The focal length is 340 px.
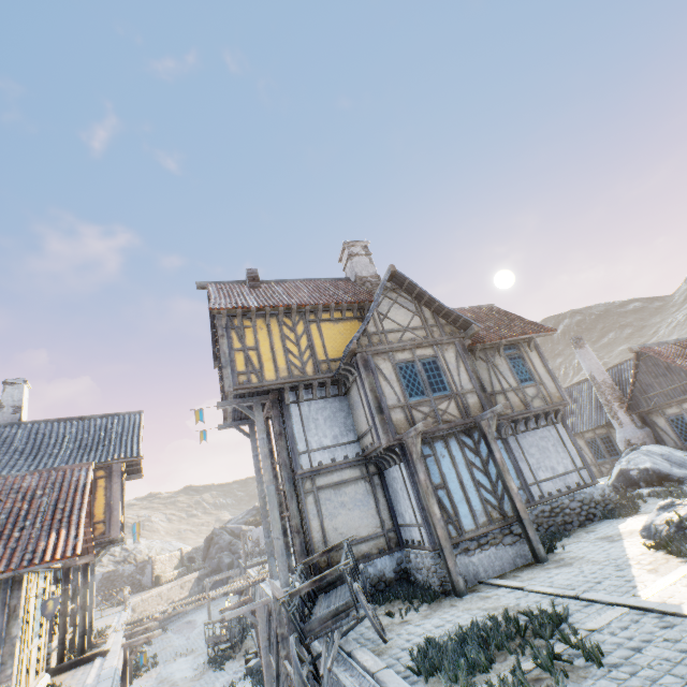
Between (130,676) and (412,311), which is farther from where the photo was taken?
(130,676)

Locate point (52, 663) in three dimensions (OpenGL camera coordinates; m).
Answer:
(-10.67, -11.73, -12.58)

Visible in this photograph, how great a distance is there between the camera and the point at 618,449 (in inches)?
781

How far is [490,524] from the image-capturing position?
9898 millimetres

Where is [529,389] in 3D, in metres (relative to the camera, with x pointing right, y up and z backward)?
(7.40, -1.81, -13.64)

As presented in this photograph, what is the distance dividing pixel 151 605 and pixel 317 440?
35.4 meters

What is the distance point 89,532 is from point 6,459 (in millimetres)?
5284

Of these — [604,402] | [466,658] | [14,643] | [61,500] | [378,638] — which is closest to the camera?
[466,658]

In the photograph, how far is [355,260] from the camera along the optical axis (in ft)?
57.8

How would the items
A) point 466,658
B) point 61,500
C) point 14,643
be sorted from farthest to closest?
point 61,500, point 14,643, point 466,658

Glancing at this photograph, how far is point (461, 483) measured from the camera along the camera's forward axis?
33.7 feet

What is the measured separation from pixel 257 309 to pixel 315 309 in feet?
7.62

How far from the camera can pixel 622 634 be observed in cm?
505

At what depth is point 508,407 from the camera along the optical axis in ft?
32.2

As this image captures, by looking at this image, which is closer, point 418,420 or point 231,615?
point 418,420

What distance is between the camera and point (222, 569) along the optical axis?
43.7 metres

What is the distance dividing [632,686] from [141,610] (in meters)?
41.2

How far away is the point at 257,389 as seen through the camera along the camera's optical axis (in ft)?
38.3

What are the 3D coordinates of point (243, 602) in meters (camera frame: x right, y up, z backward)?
(-4.68, -12.10, -16.03)

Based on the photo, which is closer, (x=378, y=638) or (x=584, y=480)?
(x=378, y=638)

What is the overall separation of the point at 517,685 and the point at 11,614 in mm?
11766

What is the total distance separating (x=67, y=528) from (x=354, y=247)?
15771mm

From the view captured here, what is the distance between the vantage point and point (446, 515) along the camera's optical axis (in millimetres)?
9758
